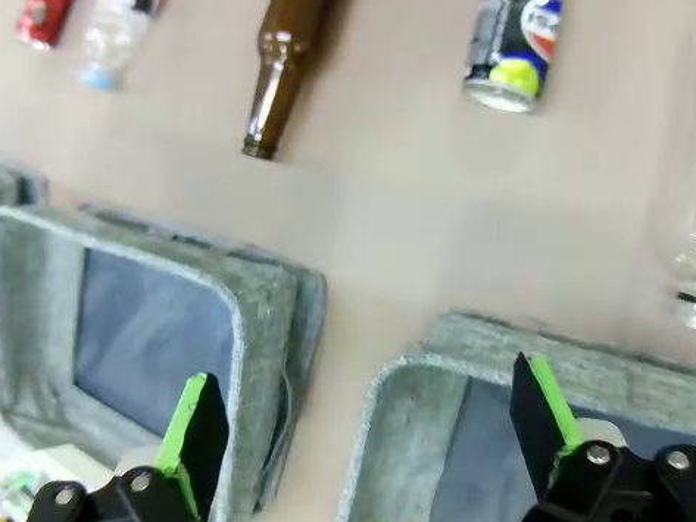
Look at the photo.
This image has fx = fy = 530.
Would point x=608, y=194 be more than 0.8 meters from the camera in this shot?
no
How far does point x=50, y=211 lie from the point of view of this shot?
40.7 centimeters
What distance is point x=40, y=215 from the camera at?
37.8 centimeters
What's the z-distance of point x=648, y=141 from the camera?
31.4 centimeters
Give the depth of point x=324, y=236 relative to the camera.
40.1 centimeters
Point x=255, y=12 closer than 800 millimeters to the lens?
yes
